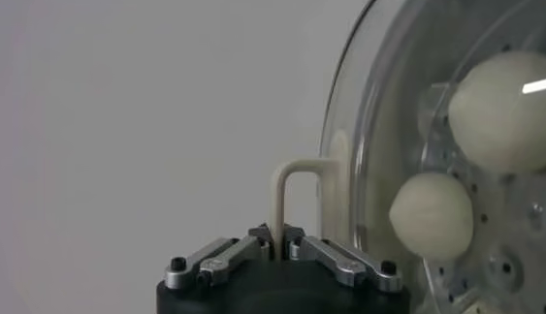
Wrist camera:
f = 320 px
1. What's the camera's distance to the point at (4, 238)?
Around 446 mm.
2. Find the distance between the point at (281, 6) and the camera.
It's 505 mm away.
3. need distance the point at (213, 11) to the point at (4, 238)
It comes to 458 mm.
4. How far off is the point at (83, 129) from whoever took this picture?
Somewhere near 466 mm.
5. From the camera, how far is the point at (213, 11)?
The point at (213, 11) sits about 491 mm away.
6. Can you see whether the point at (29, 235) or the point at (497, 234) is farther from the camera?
The point at (29, 235) is more distant.
